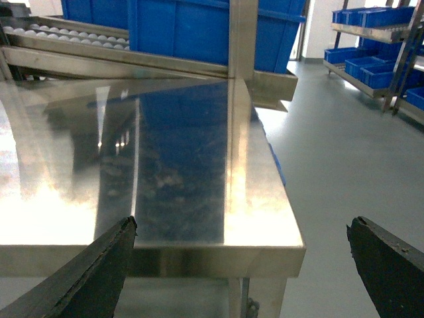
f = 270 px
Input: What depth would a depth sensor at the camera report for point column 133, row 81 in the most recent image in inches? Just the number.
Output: 26.0
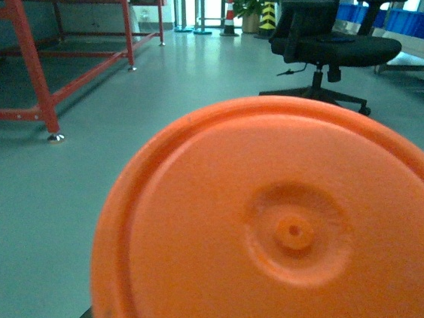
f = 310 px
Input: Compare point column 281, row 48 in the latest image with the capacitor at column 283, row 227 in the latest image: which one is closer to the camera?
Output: capacitor at column 283, row 227 in the latest image
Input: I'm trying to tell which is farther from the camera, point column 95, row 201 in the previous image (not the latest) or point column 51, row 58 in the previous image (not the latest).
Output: point column 51, row 58 in the previous image (not the latest)
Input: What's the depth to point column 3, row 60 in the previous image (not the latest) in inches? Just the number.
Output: 26.2
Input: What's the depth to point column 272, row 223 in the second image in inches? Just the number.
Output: 2.9
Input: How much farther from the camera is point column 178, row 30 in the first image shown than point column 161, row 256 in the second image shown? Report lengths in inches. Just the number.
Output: 25.0
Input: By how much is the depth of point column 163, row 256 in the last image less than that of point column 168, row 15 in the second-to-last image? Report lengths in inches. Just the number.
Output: 24.3
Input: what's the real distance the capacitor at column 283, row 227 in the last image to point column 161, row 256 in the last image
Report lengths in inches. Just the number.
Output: 1.2
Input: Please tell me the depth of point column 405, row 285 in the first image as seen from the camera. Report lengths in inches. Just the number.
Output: 2.9
